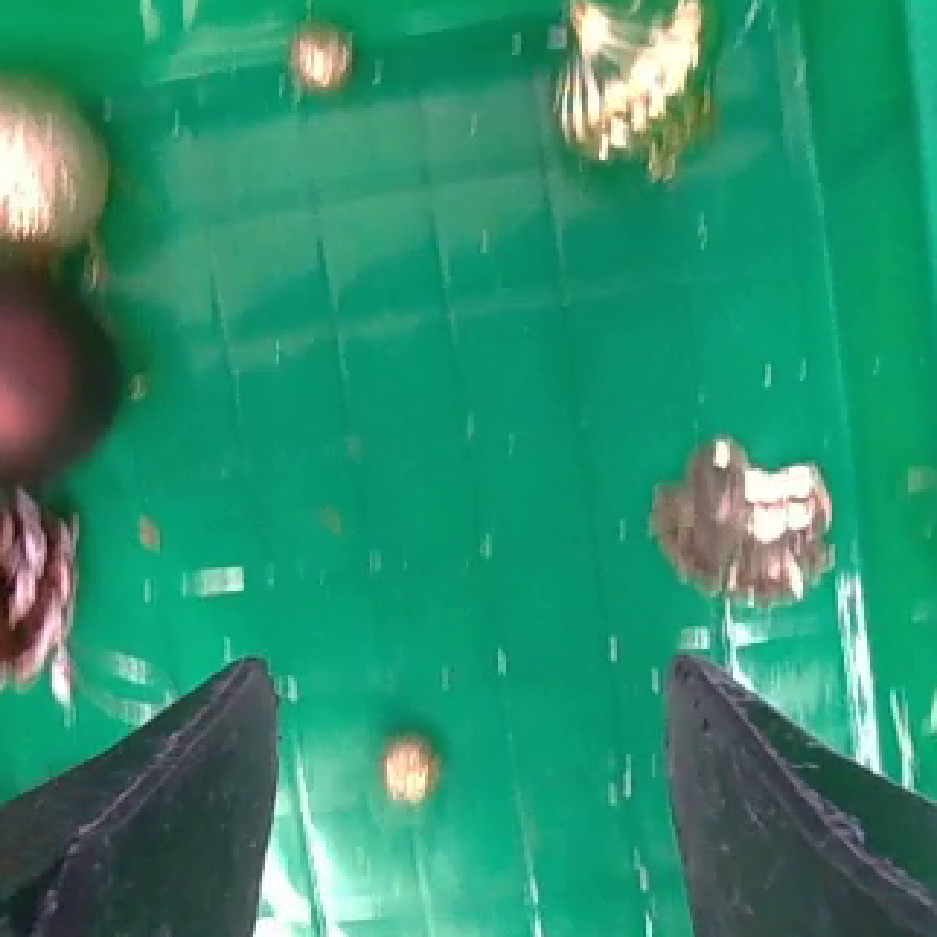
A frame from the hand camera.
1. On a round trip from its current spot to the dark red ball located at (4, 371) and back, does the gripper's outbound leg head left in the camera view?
yes
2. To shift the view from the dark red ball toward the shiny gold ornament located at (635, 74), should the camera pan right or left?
right
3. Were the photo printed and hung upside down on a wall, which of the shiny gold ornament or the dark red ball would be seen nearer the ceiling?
the dark red ball
